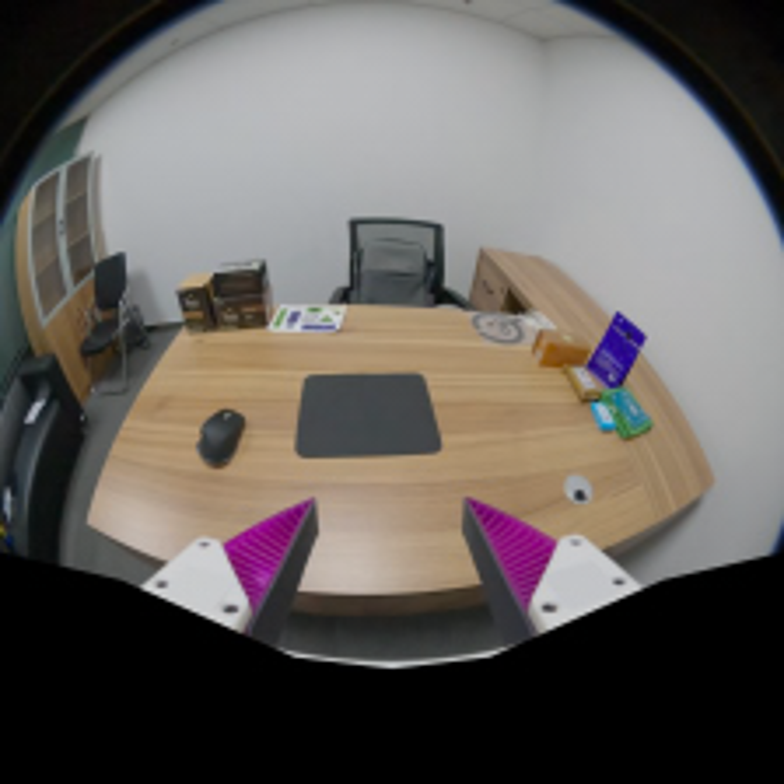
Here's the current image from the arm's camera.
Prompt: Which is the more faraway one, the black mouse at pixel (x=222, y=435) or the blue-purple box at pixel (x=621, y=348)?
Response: My answer is the blue-purple box.

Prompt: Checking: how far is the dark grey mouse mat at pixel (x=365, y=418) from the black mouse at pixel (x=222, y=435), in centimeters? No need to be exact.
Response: That's roughly 26 centimeters.

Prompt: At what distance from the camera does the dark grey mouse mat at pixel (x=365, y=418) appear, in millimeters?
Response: I'd estimate 565 millimeters.

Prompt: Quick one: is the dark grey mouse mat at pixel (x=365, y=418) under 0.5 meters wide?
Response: Yep

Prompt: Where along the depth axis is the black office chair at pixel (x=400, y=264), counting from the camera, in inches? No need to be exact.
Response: I'd estimate 46 inches.

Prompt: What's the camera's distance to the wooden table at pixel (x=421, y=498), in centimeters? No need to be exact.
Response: Roughly 46 centimeters.

